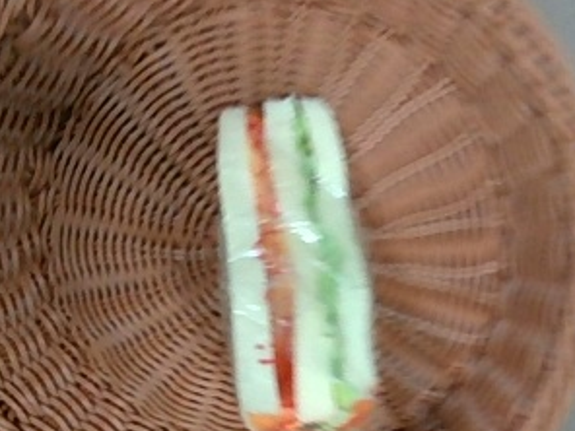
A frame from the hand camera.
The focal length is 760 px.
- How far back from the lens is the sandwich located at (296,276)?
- It's about 0.273m away.
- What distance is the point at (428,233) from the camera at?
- About 0.338m from the camera.
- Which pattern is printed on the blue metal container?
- The container is brown and woven, not blue metal.
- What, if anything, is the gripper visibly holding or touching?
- Nothing visible; no gripper is in view.
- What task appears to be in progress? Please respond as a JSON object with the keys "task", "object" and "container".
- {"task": "picking up or placing an item", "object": "wrapped sandwich", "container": "woven basket"}
